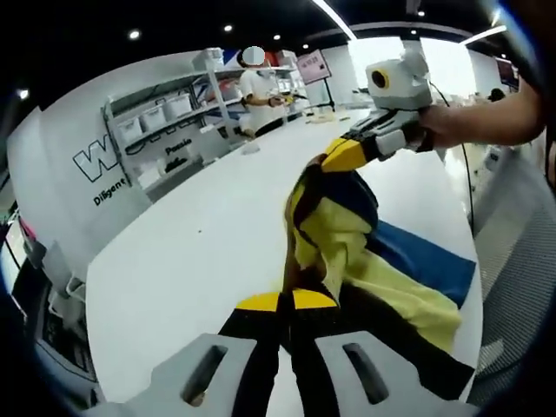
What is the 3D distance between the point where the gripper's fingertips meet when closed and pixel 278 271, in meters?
0.159

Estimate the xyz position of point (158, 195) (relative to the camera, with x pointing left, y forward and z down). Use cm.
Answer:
(156.4, 195.5, -15.9)

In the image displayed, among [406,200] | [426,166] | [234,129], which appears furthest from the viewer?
[234,129]

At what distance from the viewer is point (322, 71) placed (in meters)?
1.598

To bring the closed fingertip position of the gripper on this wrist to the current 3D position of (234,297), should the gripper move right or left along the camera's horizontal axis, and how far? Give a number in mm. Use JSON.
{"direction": "left", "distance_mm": 69}

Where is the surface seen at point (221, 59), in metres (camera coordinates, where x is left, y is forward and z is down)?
(0.971, 2.100, -2.371)

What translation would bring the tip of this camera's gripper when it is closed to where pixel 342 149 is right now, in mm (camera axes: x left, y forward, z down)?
(-63, 45, -109)

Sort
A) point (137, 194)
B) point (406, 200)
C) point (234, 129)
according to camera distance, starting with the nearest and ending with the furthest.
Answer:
1. point (406, 200)
2. point (137, 194)
3. point (234, 129)

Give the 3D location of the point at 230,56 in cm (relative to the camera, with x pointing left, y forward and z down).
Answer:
(117.1, 300.6, -347.0)

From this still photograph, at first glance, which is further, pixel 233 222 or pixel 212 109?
pixel 212 109

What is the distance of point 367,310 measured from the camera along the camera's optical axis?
0.178 metres

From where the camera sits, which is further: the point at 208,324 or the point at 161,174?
the point at 161,174

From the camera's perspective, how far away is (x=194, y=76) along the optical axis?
1.884 m

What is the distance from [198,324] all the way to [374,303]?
249mm

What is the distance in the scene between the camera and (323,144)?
30.22 inches

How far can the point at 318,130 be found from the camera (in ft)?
3.426

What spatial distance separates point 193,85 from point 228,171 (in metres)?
2.742

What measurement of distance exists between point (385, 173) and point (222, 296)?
469 mm

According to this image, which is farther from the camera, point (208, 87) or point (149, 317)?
point (208, 87)

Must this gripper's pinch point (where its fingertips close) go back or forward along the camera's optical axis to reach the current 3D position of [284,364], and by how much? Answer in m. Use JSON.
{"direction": "forward", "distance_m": 0.028}

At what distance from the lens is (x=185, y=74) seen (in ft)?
5.602

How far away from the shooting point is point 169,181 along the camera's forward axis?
2.005 meters

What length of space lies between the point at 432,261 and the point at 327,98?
264.9 cm

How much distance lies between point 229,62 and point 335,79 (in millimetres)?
3135

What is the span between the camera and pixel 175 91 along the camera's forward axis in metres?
2.118

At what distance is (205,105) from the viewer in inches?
86.24

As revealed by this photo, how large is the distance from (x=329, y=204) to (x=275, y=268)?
14.8 centimetres
